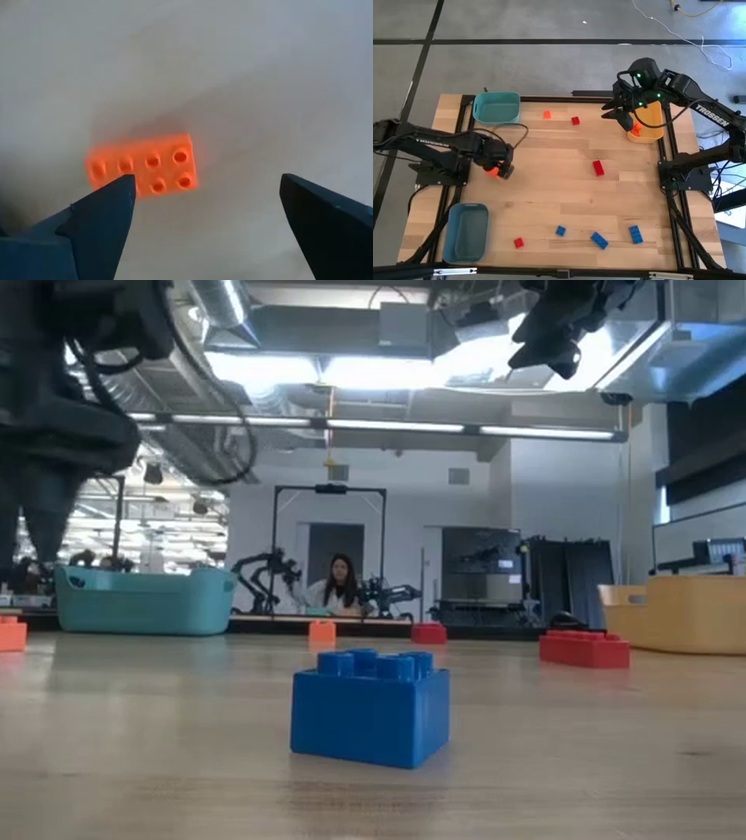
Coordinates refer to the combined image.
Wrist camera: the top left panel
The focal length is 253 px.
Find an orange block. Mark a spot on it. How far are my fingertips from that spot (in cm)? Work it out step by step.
Where the fingertips would meet: at (204, 186), depth ~ 11.0 cm
Orange block: at (144, 165), depth ~ 15.2 cm
Ahead = object depth - fingertip depth = 15.2 - 11.0 = 4.2 cm
Right of the fingertips ~ -3.2 cm
Down from the fingertips ~ -0.5 cm
Total distance = sqrt(ahead**2 + right**2 + down**2) = sqrt(4.2**2 + (-3.2)**2 + (-0.5)**2) = 5.3 cm
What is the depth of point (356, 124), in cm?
17.4
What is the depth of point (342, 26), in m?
0.153
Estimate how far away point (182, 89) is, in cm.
15.8
